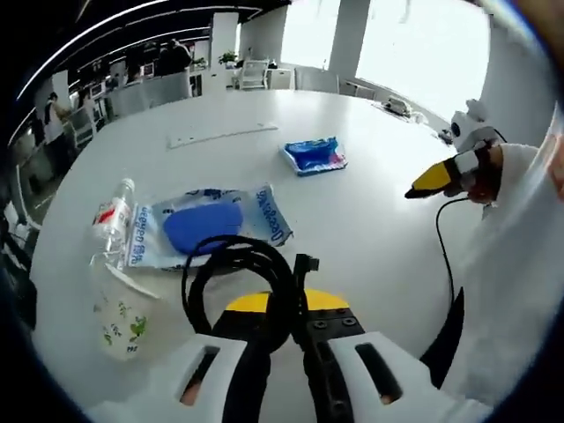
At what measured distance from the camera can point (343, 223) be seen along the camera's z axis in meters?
0.266

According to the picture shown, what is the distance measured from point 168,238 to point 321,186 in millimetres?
254

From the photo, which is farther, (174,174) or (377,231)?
(174,174)

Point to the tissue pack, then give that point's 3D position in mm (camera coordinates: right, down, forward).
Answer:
(314,155), at (54, -109, 365)

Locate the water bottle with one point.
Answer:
(113, 214)

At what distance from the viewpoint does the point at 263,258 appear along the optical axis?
0.423 ft

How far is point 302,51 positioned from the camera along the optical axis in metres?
2.721

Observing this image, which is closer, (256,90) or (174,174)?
(174,174)

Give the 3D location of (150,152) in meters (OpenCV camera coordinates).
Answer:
(-0.333, -0.137, 0.346)

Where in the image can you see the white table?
(379, 238)

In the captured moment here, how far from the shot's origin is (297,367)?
12.9 centimetres

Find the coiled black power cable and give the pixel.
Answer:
[240,273]

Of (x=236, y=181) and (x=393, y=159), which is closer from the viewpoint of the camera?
(x=236, y=181)

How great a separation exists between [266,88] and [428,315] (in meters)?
3.564

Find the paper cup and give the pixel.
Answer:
(119,310)

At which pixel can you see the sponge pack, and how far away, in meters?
(207, 227), 0.219 meters

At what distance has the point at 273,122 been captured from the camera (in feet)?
1.692

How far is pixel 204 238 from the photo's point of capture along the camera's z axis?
207 mm

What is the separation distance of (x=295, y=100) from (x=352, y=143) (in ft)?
1.552

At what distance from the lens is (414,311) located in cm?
17.3

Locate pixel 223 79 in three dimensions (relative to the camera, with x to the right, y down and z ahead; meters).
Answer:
(-1.041, -2.108, 2.361)

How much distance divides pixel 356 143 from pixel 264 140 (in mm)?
266

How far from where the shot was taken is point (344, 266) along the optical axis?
0.711 feet
